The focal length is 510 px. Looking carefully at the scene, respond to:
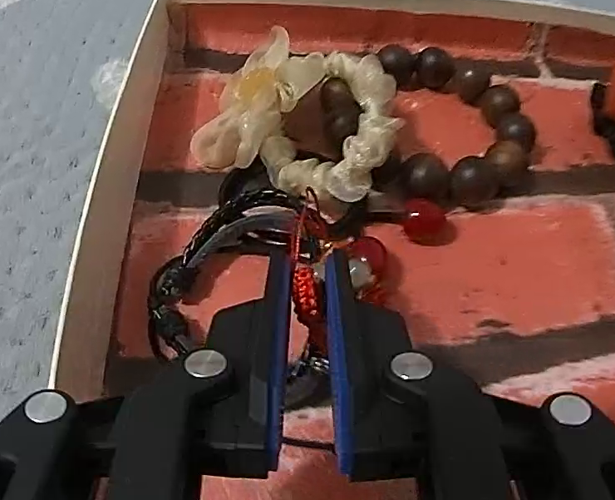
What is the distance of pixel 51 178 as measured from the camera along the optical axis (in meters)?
0.197

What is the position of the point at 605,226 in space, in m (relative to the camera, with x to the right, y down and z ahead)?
(0.128, -0.004, 0.196)

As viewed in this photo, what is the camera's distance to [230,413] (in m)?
0.078

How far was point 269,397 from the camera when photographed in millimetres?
81

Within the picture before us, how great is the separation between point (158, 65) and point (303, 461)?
0.176 metres

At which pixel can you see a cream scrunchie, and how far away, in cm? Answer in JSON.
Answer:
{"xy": [299, 118], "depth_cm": 19.8}

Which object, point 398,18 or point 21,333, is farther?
point 398,18

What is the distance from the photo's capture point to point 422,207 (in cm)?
18.2

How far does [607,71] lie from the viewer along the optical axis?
0.260m

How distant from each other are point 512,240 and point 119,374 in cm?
14.9

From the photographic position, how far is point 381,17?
24.2 centimetres

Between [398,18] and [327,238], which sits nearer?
[327,238]

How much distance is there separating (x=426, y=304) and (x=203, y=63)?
157 mm

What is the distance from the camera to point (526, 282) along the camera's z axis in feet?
0.591

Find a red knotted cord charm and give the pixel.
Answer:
(305, 286)

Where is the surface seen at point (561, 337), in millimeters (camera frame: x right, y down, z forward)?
(90, 35, 168)

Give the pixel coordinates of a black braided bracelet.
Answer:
[191, 276]

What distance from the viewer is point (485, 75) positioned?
0.220m

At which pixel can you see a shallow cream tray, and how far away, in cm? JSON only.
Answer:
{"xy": [108, 185], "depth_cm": 16.2}

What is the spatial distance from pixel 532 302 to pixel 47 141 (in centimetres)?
21.3

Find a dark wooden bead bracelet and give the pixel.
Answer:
[474,126]

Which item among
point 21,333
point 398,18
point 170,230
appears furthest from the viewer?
point 398,18
